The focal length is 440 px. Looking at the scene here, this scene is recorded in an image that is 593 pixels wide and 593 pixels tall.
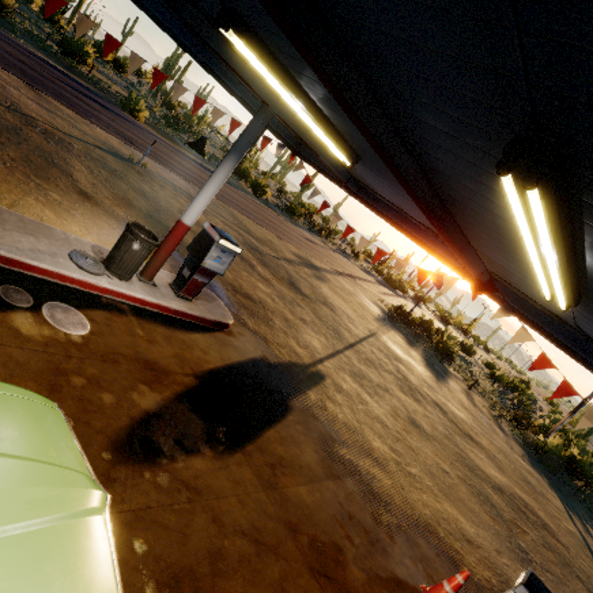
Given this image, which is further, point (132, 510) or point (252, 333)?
point (252, 333)

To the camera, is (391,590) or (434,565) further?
(434,565)

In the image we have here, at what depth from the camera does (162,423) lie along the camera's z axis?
215 inches

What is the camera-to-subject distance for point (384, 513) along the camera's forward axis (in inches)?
310

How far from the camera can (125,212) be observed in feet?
35.9

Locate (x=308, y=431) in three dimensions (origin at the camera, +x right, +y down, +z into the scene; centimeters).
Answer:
(19, 255, 828)

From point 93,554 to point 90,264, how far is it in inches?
210

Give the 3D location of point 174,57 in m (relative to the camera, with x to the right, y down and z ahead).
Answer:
(-14.48, -28.20, 50.21)

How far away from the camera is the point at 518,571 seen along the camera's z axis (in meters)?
9.96

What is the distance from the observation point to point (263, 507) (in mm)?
5566

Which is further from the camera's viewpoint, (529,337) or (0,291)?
(529,337)

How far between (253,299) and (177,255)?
2.65 m

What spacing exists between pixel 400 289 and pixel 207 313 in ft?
189

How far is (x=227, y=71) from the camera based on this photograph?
8.90m

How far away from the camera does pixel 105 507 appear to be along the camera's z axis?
2.93m

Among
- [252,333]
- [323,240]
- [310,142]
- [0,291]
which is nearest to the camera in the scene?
[0,291]

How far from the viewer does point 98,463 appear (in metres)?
4.26

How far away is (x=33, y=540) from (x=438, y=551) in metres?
7.77

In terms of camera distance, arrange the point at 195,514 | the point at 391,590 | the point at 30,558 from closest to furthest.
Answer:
the point at 30,558 < the point at 195,514 < the point at 391,590

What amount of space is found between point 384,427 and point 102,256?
8192mm

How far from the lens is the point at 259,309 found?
1247 cm

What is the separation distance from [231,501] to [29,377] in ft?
8.92

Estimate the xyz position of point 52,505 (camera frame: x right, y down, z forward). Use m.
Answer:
(-1.47, 1.25, 2.53)
